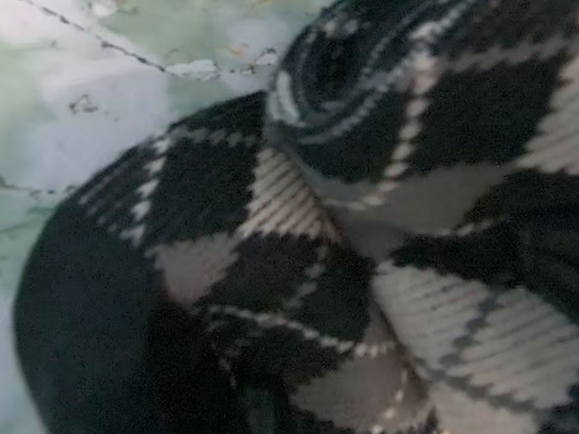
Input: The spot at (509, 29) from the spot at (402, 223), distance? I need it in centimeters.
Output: 3.1 cm.
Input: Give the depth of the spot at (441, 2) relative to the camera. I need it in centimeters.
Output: 6.3 cm.
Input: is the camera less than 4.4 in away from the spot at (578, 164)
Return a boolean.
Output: True
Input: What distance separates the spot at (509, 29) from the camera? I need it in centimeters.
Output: 5.9 cm.
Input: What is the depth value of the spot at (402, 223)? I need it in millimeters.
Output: 80 mm.
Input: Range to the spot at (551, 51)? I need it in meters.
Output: 0.061 m.
